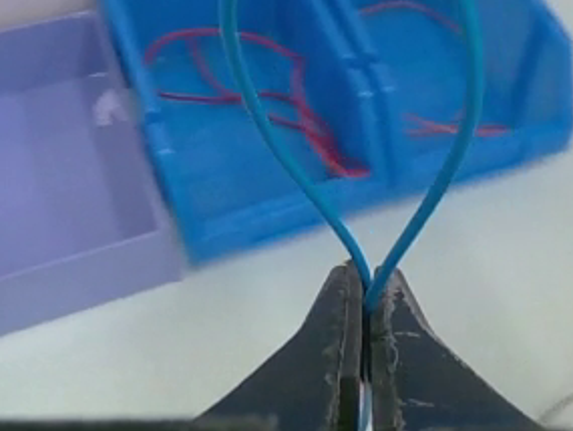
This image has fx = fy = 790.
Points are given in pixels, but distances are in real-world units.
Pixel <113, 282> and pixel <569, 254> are 34 cm apart.
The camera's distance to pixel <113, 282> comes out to 56 cm.
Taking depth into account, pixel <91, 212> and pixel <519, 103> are 35 cm apart.
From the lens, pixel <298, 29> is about 64 cm away.
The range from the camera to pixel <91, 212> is 62 cm.
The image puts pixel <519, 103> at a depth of 64 cm.
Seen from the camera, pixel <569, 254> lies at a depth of 58 cm.
